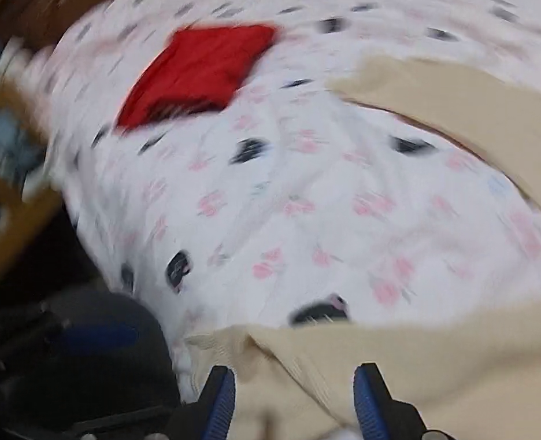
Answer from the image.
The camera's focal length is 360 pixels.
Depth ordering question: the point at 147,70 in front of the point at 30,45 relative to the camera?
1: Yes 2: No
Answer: 1
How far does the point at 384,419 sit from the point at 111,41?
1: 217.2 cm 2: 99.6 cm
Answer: 2
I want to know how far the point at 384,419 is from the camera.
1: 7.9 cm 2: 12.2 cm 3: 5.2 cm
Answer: 1
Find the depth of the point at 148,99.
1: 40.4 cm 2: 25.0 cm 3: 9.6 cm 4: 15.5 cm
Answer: 1
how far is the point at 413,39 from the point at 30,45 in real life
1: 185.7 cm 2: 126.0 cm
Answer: 2
